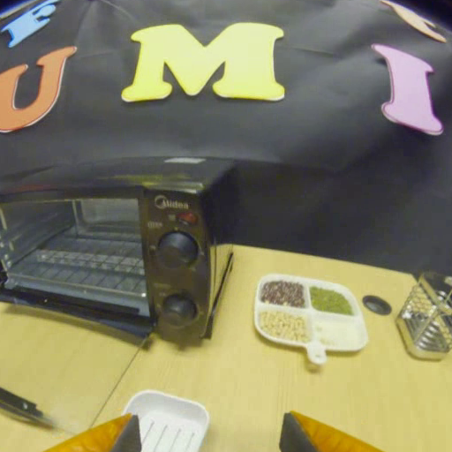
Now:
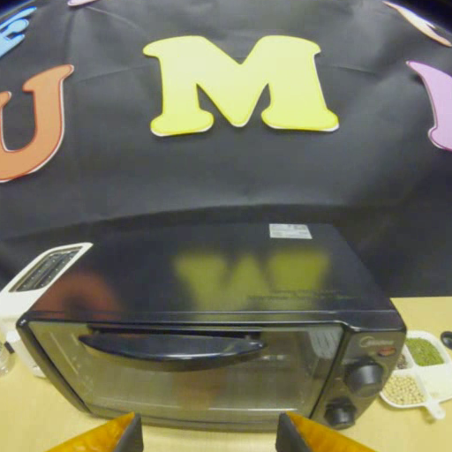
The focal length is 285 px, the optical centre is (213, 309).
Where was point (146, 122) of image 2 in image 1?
[119, 90]
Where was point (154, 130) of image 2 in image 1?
[124, 96]
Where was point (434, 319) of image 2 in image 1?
[362, 282]
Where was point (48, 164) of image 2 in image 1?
[41, 120]
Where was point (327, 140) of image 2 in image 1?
[272, 108]
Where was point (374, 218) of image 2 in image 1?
[313, 180]
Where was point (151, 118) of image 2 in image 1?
[123, 88]
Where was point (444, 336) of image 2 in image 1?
[368, 299]
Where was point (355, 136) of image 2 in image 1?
[300, 105]
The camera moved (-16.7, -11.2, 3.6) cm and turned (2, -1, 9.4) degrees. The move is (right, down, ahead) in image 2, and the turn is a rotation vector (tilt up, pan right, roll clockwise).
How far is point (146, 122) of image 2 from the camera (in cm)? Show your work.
Same point in image 1: (119, 90)
Lens distortion: too large to triangulate
Depth ≈ 41.1 cm
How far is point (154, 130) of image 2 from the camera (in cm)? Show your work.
Same point in image 1: (124, 96)
Lens distortion: too large to triangulate
Depth ≈ 42.2 cm
